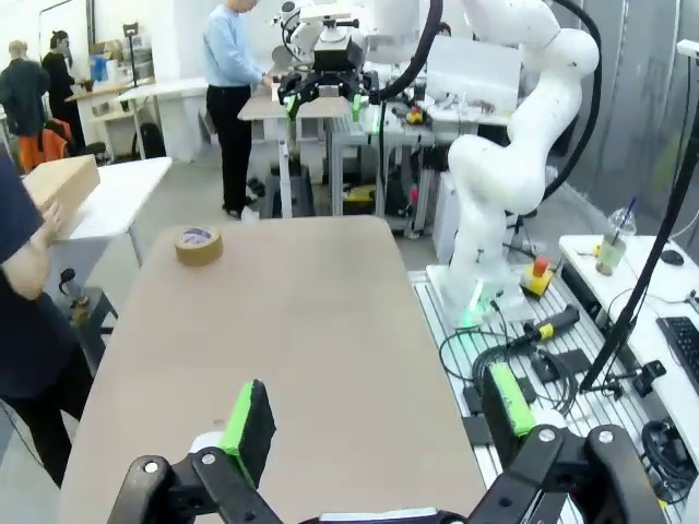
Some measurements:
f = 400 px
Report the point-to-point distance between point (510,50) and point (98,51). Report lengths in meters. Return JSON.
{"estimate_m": 5.21}
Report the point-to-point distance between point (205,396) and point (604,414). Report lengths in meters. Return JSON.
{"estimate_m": 0.79}
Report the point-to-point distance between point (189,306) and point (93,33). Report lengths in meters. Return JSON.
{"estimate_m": 5.77}
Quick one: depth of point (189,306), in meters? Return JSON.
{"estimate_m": 0.74}
